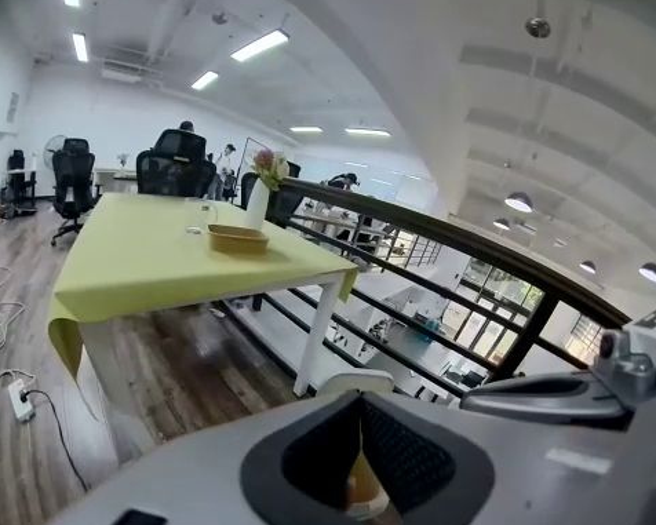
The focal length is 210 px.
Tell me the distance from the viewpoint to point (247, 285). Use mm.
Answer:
444
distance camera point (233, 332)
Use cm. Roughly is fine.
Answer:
130
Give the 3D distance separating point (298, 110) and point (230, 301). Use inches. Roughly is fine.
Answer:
230
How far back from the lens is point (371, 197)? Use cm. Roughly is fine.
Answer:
86
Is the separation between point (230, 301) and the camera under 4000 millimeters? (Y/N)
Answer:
Y
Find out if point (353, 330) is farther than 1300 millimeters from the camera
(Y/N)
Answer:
N
